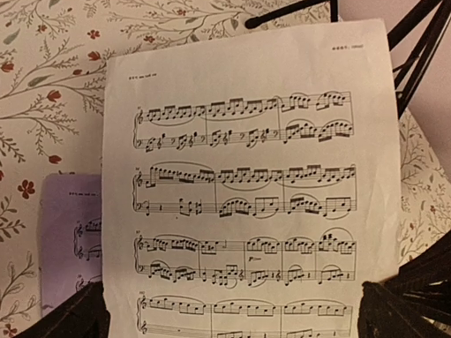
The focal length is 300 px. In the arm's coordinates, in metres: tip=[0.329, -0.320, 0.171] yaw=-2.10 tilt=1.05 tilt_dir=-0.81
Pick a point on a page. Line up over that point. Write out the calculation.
Page: pixel (251, 145)
Where the gripper would land: (159, 307)
Gap right in the image ≈ 0.031 m
Gap up in the image ≈ 0.095 m
Image right, in the arm's axes = (cos(yaw), sin(yaw)) = (cos(-2.10), sin(-2.10)) = (-0.505, -0.863)
Image up, in the arm's axes = (-sin(yaw), cos(yaw)) = (0.863, -0.505)
Move = gap right · image right + gap up · image up = 0.031 · (-0.505, -0.863) + 0.095 · (0.863, -0.505) = (0.066, -0.075) m
Target = tip + move = (0.329, -0.320) + (0.066, -0.075) = (0.395, -0.395) m
Length of the move = √(0.066² + (-0.075)²) = 0.100 m
Already lined up (within 0.02 m)? 0.100 ≥ 0.02, so no
